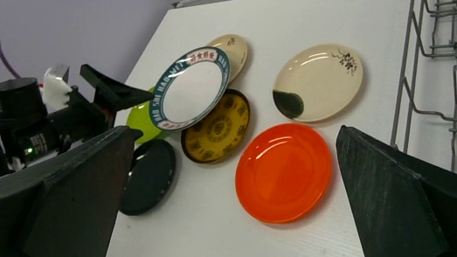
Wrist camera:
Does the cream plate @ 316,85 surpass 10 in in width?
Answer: no
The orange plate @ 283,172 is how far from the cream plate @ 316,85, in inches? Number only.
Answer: 6.1
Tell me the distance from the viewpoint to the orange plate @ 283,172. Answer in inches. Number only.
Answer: 19.7
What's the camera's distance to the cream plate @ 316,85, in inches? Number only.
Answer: 22.1
